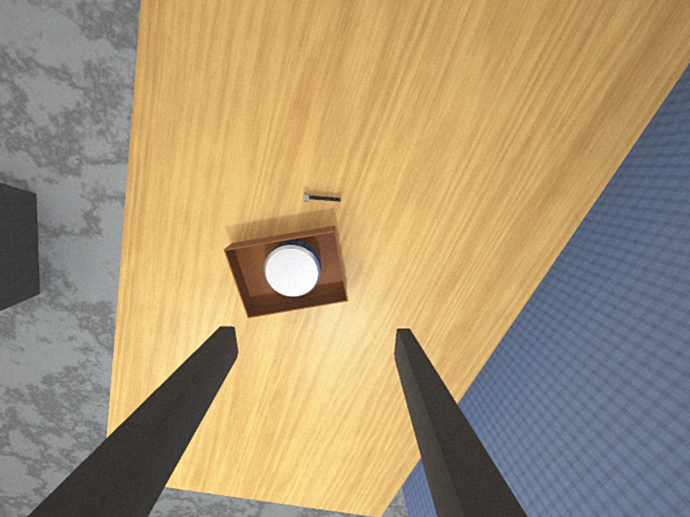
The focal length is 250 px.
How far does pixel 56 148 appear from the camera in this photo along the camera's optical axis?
104.1cm

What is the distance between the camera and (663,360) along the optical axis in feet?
1.128

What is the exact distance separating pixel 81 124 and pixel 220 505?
2631mm

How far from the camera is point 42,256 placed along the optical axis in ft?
3.907

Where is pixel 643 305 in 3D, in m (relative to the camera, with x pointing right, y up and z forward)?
(0.456, -0.072, 0.380)

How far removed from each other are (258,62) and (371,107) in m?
0.153

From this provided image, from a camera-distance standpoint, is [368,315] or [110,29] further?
[110,29]

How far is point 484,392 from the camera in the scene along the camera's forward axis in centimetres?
59.9

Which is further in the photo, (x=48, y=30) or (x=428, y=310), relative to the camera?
(x=48, y=30)

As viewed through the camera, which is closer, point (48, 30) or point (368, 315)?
point (368, 315)

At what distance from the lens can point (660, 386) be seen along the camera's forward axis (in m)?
0.339

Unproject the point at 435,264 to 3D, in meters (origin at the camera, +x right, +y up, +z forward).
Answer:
(0.154, -0.011, 0.423)

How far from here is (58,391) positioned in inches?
57.79

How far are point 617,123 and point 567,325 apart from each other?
341mm

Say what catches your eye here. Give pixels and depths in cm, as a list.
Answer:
- bolt (319,198): 36.6 cm
- tray (258,287): 41.6 cm
- can (292,268): 37.0 cm

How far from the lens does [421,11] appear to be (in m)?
0.304

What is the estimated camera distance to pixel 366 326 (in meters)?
0.459

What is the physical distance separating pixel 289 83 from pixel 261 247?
0.751 ft
